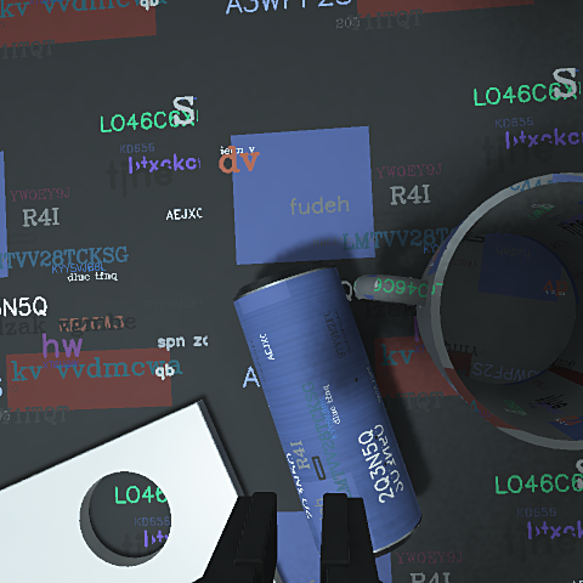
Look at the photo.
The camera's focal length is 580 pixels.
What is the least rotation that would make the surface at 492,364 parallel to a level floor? approximately 0 degrees
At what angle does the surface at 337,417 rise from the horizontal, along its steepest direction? approximately 13 degrees
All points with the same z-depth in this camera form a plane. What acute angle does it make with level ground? approximately 7 degrees
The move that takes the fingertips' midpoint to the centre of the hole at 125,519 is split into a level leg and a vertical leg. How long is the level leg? approximately 4.6 in
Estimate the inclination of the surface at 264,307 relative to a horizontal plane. approximately 21 degrees
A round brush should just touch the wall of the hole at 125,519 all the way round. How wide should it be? approximately 2.0 in
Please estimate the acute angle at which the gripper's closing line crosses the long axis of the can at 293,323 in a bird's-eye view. approximately 71 degrees
